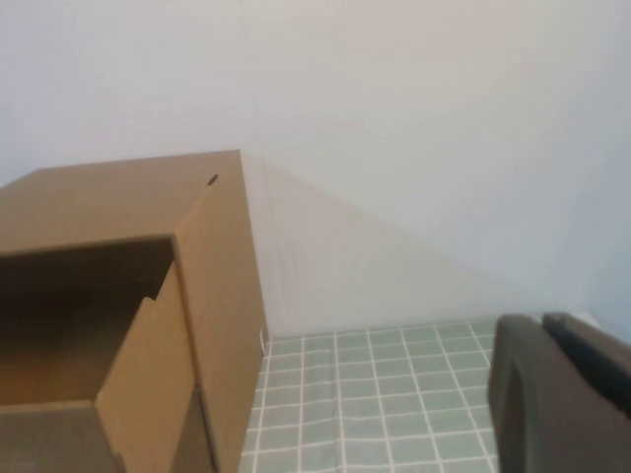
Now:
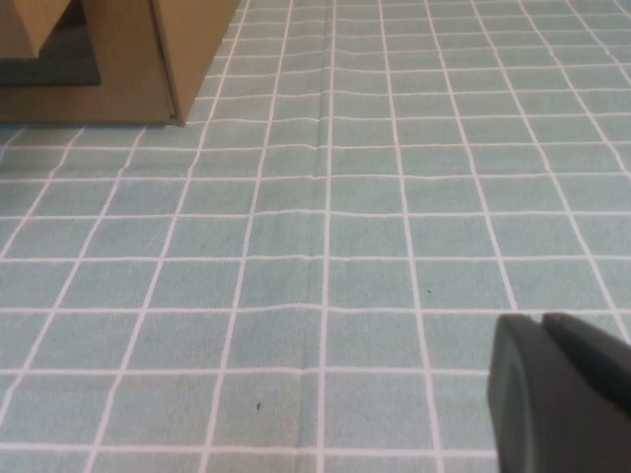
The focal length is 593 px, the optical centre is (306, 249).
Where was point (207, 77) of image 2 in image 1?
[243, 454]
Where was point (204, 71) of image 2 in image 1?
[240, 446]
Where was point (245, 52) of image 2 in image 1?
[270, 423]
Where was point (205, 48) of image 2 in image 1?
[240, 431]
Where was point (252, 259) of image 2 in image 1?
out of view
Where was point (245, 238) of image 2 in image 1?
out of view
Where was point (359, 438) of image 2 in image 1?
out of view
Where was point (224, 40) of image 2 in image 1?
[252, 411]
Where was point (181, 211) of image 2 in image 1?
out of view
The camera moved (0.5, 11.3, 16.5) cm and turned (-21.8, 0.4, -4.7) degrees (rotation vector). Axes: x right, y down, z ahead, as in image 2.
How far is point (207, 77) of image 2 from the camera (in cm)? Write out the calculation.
Same point in image 1: (243, 454)
Lens distortion: small
Corrected for the turn = (243, 454) rotated by (21.8, -0.4, 4.7) degrees = (235, 215)
Shift in y = 215 - 77 = 138 px
Pixels from centre = 215 - 249 = -34 px
Depth = (focal length * move down - pixels from centre * move ahead) / shift = (593 * 11.3 - (-34) * 16.5) / 138 = (6700.9 - (-561)) / 138 = 7261.9 / 138 = 52.6 cm
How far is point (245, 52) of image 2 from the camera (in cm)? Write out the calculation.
Same point in image 1: (270, 423)
Lens distortion: small
Corrected for the turn = (270, 423) rotated by (21.8, -0.4, 4.7) degrees = (263, 189)
Shift in y = 189 - 52 = 137 px
Pixels from centre = 189 - 249 = -60 px
Depth = (focal length * move down - pixels from centre * move ahead) / shift = (593 * 11.3 - (-60) * 16.5) / 137 = (6700.9 - (-990)) / 137 = 7690.9 / 137 = 56.1 cm
